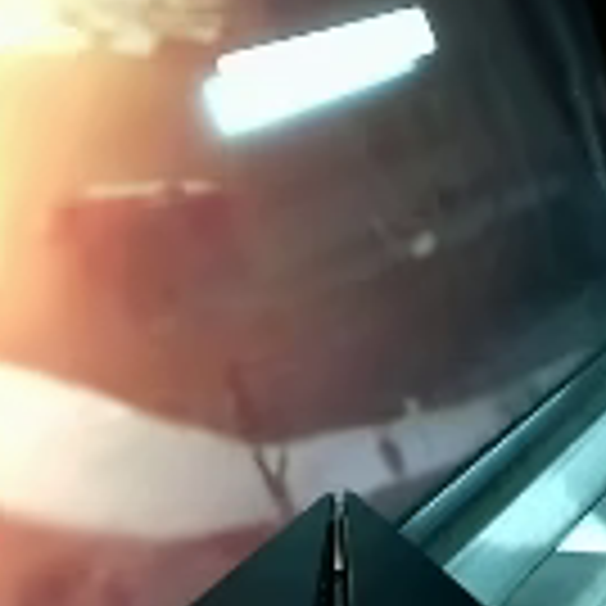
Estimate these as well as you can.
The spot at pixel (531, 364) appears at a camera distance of 649 millimeters.
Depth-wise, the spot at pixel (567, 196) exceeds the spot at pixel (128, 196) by 258 millimeters.
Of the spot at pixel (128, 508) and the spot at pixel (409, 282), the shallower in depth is the spot at pixel (128, 508).
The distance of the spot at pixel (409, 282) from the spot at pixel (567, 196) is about 190 millimeters.
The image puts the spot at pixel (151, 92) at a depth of 481 millimeters.
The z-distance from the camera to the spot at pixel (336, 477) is 511 millimeters.
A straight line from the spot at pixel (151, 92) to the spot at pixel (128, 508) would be 181 millimeters long.
